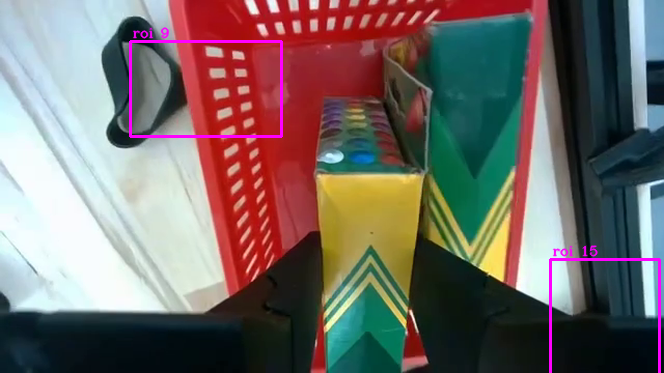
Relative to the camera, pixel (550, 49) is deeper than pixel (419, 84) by 7 centimetres.
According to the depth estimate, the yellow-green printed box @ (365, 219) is 8 centimetres from the camera.
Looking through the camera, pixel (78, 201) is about 17 centimetres away.
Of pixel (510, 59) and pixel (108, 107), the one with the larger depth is pixel (108, 107).
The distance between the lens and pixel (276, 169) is 17 centimetres.
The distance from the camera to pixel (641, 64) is 16 centimetres.
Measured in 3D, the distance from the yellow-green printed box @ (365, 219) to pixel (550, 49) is 15 centimetres.
